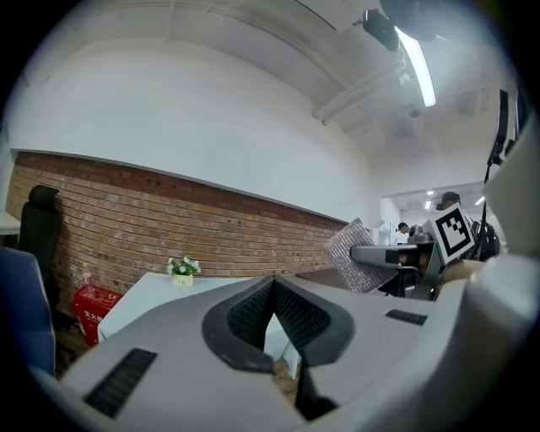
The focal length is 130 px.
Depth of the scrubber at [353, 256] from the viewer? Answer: 188mm
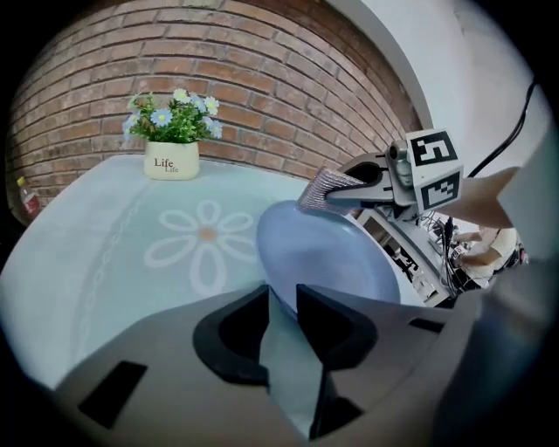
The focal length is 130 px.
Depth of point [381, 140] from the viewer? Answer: 533mm
